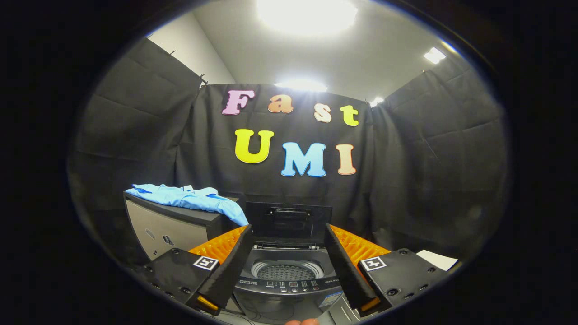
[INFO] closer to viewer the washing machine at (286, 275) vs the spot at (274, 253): the washing machine at (286, 275)
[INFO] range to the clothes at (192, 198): 13 in
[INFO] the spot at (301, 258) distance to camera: 19 in
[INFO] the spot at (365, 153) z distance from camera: 47 in
